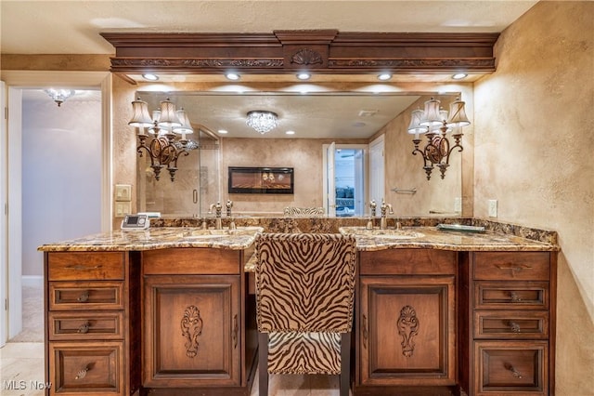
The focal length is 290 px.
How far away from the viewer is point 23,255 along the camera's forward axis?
12.2 feet

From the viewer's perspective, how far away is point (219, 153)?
7.55ft

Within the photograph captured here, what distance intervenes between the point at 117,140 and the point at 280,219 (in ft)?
4.51

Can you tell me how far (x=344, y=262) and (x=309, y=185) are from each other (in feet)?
3.58

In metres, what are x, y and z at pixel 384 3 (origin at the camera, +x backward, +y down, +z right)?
(-1.60, -1.09, 0.49)

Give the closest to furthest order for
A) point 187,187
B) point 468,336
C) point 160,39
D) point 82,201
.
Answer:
point 468,336 → point 160,39 → point 187,187 → point 82,201

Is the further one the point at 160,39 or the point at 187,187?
the point at 187,187

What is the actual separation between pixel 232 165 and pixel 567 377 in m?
2.38

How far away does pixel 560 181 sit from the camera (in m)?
1.46

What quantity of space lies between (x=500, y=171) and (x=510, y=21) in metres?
0.92

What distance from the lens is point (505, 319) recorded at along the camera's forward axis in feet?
4.95

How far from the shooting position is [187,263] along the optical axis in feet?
5.05

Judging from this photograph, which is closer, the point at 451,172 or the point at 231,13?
the point at 231,13

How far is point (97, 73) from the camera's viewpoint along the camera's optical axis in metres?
2.14

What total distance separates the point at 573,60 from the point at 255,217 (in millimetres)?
2066

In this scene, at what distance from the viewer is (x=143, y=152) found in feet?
7.32

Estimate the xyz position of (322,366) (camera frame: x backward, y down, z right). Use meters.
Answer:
(-1.43, 0.84, 0.13)

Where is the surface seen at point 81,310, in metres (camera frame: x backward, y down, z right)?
(-1.49, 0.59, -1.13)

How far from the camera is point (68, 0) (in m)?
1.59

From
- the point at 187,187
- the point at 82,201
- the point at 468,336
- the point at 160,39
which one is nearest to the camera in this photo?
the point at 468,336

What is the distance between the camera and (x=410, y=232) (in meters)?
2.02

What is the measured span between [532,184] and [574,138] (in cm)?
32
